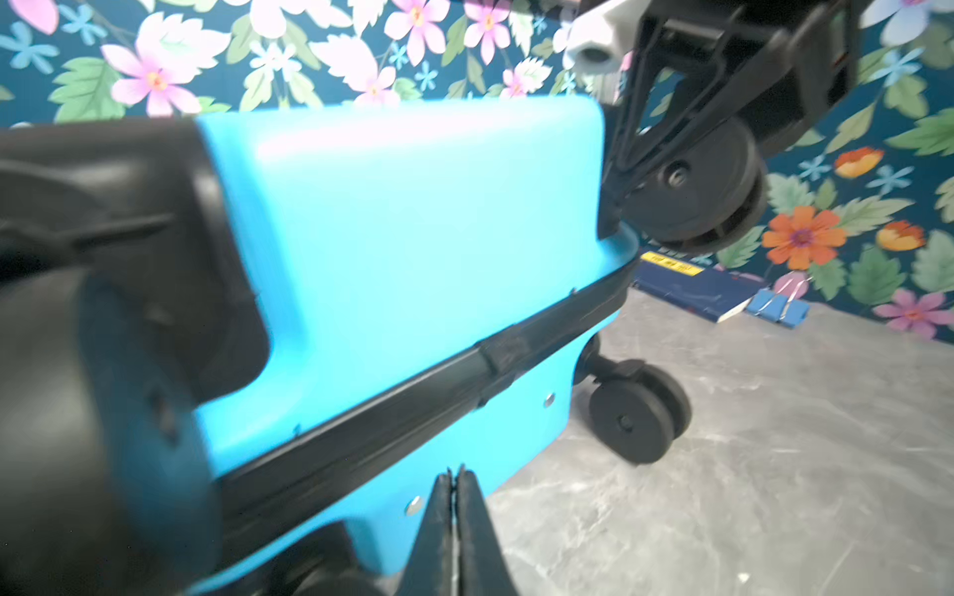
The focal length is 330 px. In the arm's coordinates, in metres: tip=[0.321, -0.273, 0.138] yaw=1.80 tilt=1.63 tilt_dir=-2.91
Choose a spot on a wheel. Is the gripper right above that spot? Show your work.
Wheel: at (631, 416)
Spot straight below the gripper: (457, 493)
Error right in the image ≈ 0.122 m
Error up in the image ≈ 0.117 m
Image right, in the arm's axes = (cos(yaw), sin(yaw)) = (cos(1.80), sin(1.80)) = (-0.227, 0.974)
Image up, in the arm's axes = (-sin(yaw), cos(yaw)) = (-0.974, -0.227)
Move = error right * image right + error up * image up = 0.122 * (-0.227, 0.974) + 0.117 * (-0.974, -0.227) = (-0.142, 0.092) m
New position = tip + move = (0.321, -0.273) + (-0.142, 0.092) = (0.179, -0.181) m
Length of the move = sqrt((-0.142)^2 + 0.092^2) = 0.169 m
Lined up (within 0.02 m)? 0.169 >= 0.02, so no
